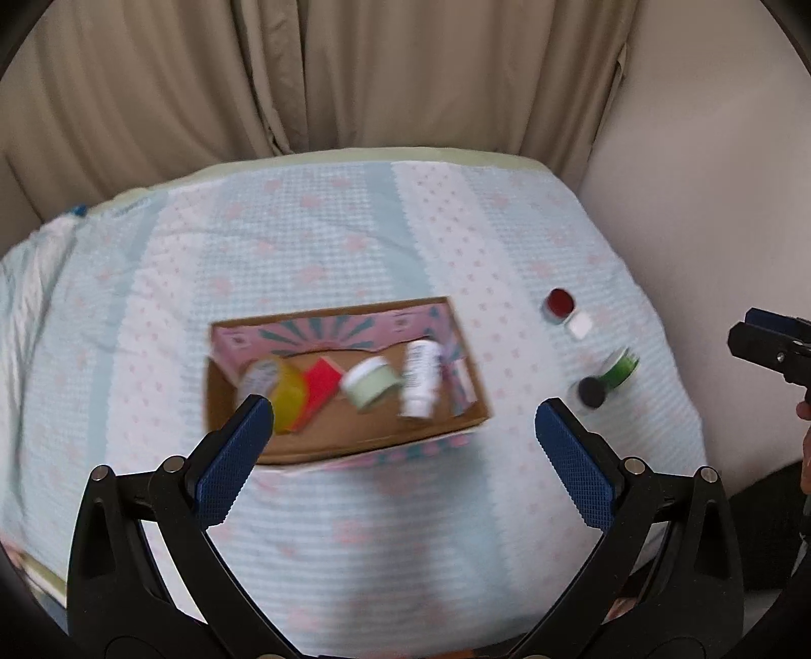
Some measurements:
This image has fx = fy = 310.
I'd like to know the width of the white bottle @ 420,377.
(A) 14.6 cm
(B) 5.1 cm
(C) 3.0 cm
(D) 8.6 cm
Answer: (B) 5.1 cm
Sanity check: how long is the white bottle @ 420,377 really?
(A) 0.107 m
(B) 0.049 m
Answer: (A) 0.107 m
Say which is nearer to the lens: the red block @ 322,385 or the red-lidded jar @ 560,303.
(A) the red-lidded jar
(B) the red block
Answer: (B) the red block
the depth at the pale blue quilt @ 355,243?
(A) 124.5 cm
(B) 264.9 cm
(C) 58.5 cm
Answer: (C) 58.5 cm
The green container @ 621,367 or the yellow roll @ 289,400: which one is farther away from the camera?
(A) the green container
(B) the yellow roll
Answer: (A) the green container
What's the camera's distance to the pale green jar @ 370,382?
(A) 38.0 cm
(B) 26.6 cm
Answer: (A) 38.0 cm
